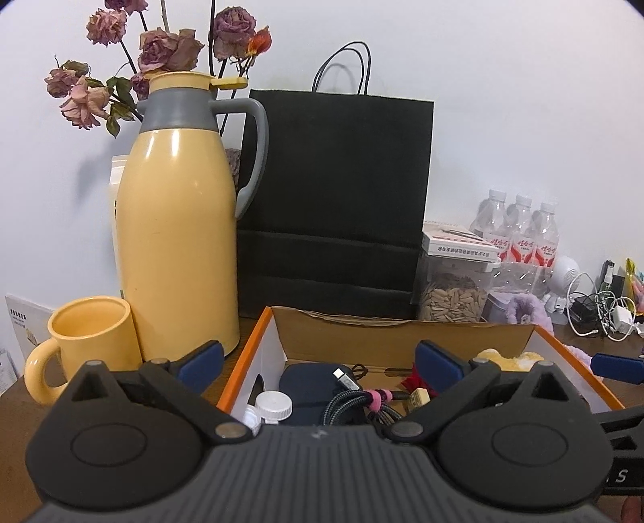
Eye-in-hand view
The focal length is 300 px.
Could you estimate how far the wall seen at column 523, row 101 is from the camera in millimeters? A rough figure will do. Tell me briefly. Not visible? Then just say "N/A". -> Around 409mm.
